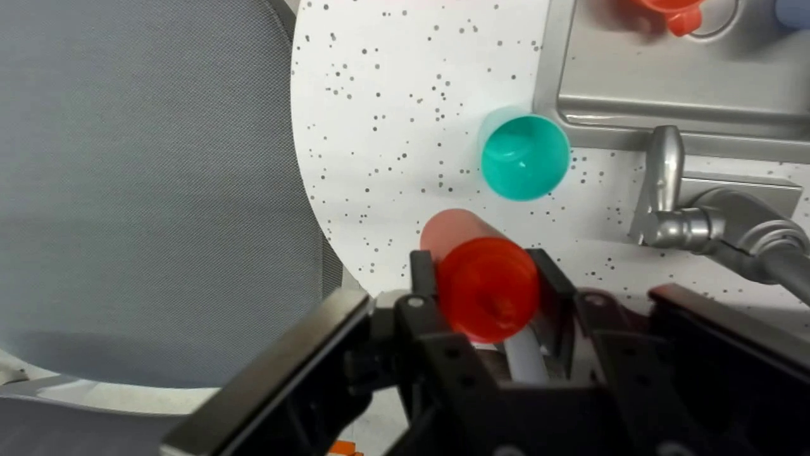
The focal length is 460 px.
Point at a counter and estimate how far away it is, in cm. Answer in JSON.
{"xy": [405, 75], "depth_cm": 30.6}
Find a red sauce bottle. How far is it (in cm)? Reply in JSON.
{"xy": [488, 300], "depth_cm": 15.2}
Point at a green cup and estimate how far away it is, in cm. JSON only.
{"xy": [524, 158], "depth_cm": 25.4}
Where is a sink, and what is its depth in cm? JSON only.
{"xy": [555, 57], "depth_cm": 28.6}
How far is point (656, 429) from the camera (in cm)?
7.4
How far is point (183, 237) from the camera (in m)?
0.472
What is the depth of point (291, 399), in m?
0.089
